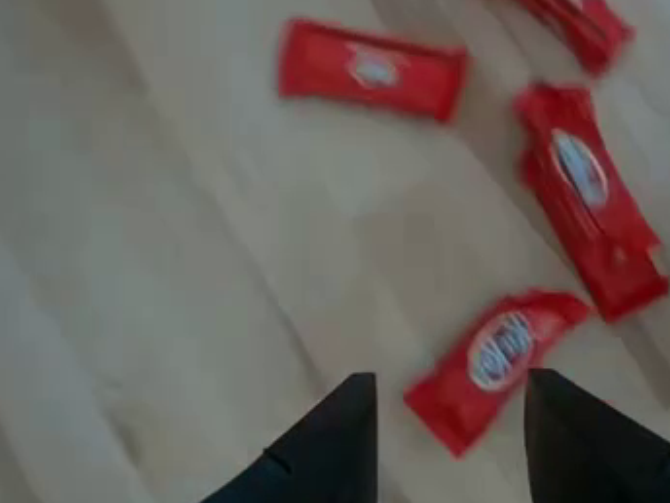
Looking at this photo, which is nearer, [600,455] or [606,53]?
[600,455]

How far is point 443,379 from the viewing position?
26.4 centimetres

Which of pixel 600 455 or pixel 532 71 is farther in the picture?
pixel 532 71

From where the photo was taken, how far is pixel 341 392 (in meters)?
0.093

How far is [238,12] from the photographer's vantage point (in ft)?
1.016

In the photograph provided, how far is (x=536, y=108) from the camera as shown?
0.921ft

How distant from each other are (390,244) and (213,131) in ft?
0.320

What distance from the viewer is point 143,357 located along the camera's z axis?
0.948 ft

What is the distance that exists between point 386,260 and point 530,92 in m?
0.100

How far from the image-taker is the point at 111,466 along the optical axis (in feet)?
0.928

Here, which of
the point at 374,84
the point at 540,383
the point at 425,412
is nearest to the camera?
the point at 540,383

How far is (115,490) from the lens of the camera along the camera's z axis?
281 millimetres

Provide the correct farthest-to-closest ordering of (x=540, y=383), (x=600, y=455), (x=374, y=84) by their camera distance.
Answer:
1. (x=374, y=84)
2. (x=540, y=383)
3. (x=600, y=455)

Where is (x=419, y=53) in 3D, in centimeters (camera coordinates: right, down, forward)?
(3.9, -8.9, 29.1)

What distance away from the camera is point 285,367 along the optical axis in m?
0.286

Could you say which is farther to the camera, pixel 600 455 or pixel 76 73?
pixel 76 73

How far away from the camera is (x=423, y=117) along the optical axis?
0.981 ft

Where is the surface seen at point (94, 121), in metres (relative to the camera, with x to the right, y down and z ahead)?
(-0.110, -0.059, 0.305)

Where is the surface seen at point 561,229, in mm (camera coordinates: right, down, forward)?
(103, -10, 281)

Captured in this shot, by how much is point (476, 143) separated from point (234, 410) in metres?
0.165

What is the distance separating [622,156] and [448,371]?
13.2 centimetres

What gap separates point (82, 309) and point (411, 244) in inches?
5.97

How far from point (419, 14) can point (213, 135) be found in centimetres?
11.3
